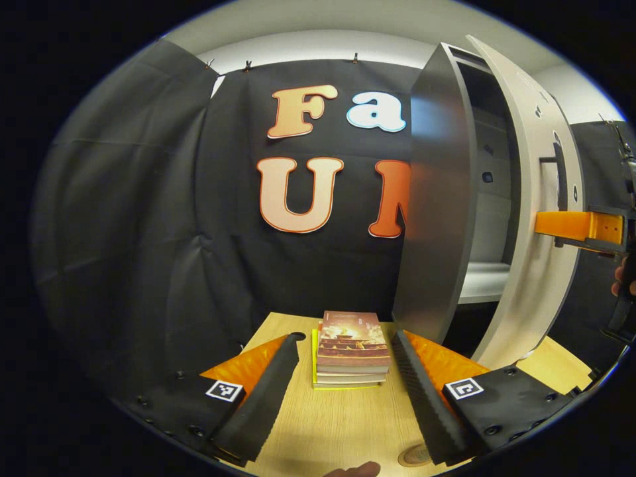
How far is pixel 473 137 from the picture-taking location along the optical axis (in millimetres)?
224

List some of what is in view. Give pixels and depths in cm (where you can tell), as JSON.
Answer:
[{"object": "grey cabinet", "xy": [444, 219], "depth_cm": 33.1}, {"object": "wooden table", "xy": [345, 424]}]

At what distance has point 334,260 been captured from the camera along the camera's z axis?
783 mm

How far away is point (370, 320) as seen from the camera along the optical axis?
576 mm

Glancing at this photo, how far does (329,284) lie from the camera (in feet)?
2.637

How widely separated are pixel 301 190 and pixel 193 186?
451mm

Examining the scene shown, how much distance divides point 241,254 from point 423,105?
88.8 cm

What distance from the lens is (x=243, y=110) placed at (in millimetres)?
755

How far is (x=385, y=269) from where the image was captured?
755 mm

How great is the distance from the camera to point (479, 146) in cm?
49.0

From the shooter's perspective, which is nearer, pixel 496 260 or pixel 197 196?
pixel 496 260

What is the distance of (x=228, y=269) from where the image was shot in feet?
2.770

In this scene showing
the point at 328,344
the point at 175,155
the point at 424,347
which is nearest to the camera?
the point at 424,347

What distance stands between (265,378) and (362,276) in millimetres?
719

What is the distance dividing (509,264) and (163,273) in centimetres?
119.4

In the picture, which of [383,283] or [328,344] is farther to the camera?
[383,283]

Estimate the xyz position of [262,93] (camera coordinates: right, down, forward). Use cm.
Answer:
(-28.4, -76.1, 73.8)

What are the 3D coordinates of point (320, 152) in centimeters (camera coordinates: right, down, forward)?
(0.1, -36.8, 74.2)
